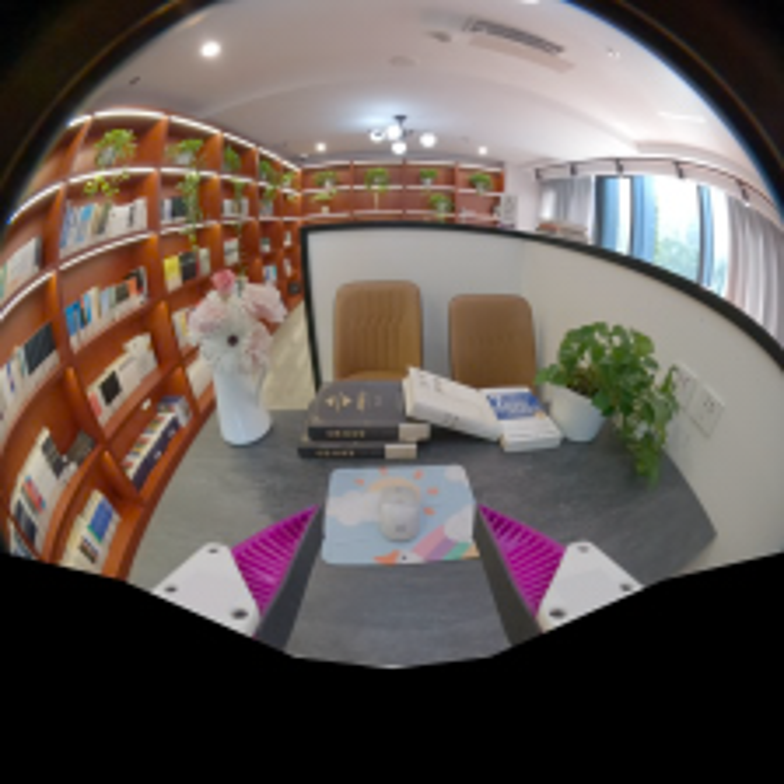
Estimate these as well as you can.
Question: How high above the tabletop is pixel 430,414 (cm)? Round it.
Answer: 8

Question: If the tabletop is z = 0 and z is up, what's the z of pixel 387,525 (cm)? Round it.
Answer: 2

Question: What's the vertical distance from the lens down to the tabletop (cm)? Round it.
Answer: 43

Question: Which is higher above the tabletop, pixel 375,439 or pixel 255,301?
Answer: pixel 255,301

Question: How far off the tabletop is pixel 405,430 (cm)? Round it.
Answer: 5

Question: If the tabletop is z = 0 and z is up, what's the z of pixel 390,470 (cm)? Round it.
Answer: 0

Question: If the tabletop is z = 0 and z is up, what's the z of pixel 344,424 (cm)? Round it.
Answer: 7

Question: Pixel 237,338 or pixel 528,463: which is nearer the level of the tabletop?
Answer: pixel 528,463

